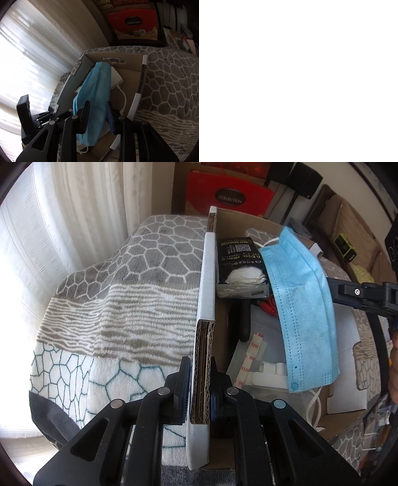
Tell me how far it is between the patterned blanket located at x=119, y=301 and the surface at x=241, y=313. Give it in inches.
5.0
Tell me how far it is between the black packet located at x=238, y=264 and the cardboard box located at x=251, y=220. Give it in inches.
3.6
Tell me how far it is between the surface at x=221, y=333 and the surface at x=155, y=406. Give it in inches.
3.7
Tell me how far it is between the surface at x=186, y=246 and the surface at x=120, y=223. Give it in inches.
7.9
Tell me how far it is between the surface at x=74, y=380 and the surface at x=310, y=353. Give it in inches.
10.9
